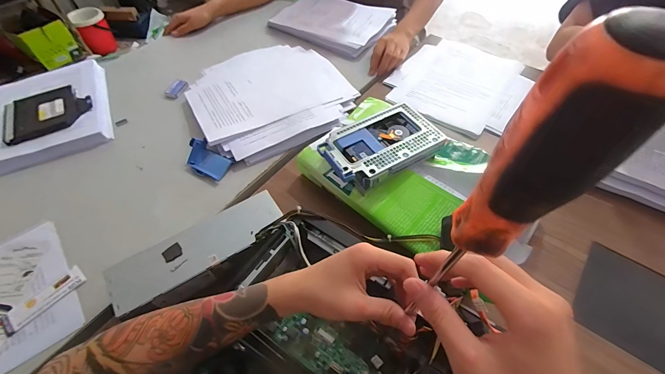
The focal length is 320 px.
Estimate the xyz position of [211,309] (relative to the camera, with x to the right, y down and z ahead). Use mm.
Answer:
(-118, 119, 309)

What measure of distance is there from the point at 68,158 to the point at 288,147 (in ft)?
1.584

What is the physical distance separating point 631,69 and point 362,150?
430mm

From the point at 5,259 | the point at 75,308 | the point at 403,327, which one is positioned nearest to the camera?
the point at 403,327

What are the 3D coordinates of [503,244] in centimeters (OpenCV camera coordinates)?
(7.7, 2.6, 14.4)

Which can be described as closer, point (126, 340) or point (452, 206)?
point (126, 340)

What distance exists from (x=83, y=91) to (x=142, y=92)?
0.122 meters

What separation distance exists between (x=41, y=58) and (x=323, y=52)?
231.8 centimetres

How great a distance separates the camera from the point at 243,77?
0.737 m

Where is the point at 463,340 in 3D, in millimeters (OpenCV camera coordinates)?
(81, 95, 196)

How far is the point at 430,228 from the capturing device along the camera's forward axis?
455mm

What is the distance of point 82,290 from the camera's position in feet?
1.584

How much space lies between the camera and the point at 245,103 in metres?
0.683

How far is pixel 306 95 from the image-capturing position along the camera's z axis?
0.701 m

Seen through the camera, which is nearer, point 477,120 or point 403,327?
point 403,327

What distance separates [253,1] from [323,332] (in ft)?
3.303

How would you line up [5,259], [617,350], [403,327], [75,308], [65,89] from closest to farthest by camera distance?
[403,327]
[617,350]
[75,308]
[5,259]
[65,89]

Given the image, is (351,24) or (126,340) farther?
(351,24)

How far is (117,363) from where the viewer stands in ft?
0.946

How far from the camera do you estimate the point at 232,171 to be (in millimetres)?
606

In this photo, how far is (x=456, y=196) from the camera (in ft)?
1.599

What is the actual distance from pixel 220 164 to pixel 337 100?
28.1 cm

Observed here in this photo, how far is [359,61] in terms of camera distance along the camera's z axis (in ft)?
2.720
